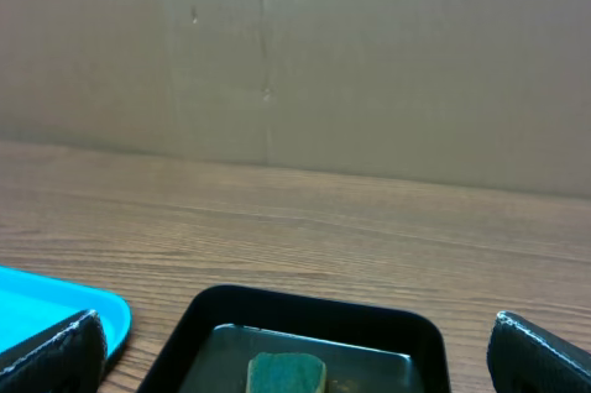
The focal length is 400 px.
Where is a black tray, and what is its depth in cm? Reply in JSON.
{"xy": [378, 345], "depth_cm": 31.1}
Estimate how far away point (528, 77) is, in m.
0.510
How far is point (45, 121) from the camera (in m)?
0.729
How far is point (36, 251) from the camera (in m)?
0.430
